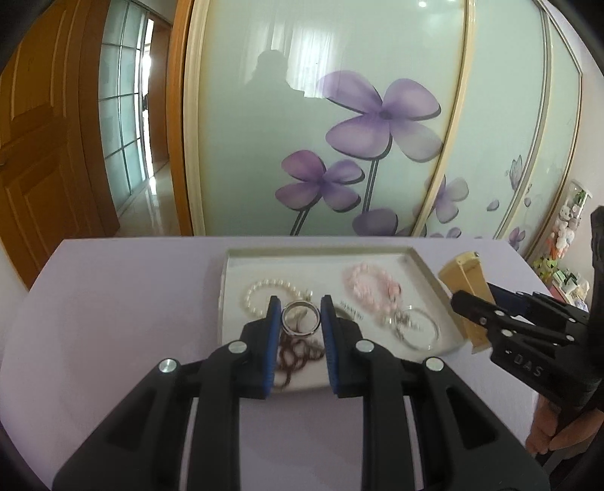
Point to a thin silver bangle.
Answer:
[417,329]

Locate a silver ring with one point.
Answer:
(301, 318)

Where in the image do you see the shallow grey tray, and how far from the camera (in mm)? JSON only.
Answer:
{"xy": [428, 272], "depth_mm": 318}

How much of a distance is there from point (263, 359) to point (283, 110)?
23.97 inches

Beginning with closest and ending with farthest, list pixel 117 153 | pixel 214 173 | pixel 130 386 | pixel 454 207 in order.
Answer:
pixel 130 386 < pixel 214 173 < pixel 454 207 < pixel 117 153

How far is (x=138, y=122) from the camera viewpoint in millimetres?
1731

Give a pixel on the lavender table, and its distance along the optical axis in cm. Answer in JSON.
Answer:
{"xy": [113, 302], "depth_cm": 22.5}

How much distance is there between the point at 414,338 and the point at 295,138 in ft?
1.832

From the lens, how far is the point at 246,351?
7.4cm

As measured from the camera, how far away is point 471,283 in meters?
0.164

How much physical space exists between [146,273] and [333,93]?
1.957 feet

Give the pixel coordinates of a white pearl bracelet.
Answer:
[260,293]

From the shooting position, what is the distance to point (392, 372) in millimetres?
61

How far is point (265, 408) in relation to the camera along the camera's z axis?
17.3cm

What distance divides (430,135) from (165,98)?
10.714 ft

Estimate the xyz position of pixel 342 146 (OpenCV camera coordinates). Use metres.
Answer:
(0.121, -0.291, 0.625)

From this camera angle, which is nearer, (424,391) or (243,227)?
(424,391)

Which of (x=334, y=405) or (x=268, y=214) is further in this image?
(x=268, y=214)

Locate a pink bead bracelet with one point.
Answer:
(372,289)

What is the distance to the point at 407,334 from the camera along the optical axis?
0.254 meters

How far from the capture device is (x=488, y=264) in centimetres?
40.1

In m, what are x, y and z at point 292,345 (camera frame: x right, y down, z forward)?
(-0.009, 0.103, 0.226)

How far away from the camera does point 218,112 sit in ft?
1.655
